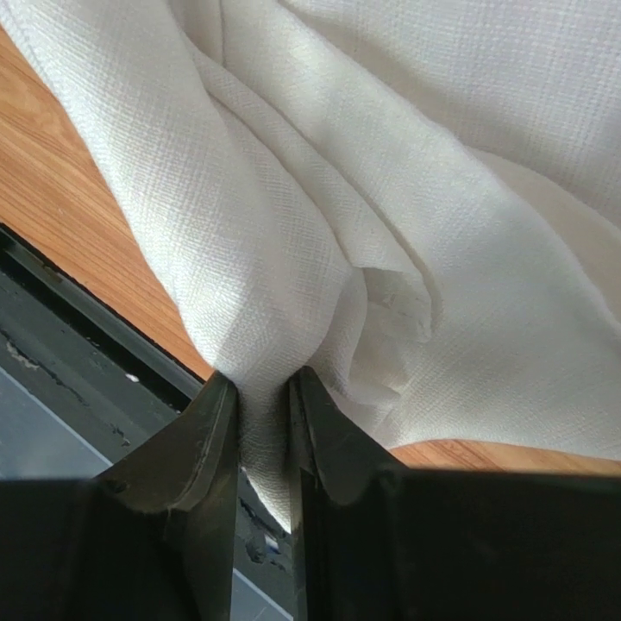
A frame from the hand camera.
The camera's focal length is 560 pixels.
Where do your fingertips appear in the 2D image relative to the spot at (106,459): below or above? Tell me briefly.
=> The fingertips appear above the spot at (106,459) in the 2D image.
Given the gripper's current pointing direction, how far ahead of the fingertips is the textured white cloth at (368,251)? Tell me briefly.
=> 0.4 inches from the fingertips.
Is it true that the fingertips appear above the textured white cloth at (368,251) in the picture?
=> No.
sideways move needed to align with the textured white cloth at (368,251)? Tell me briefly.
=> Close to 1.0 inches to the right.
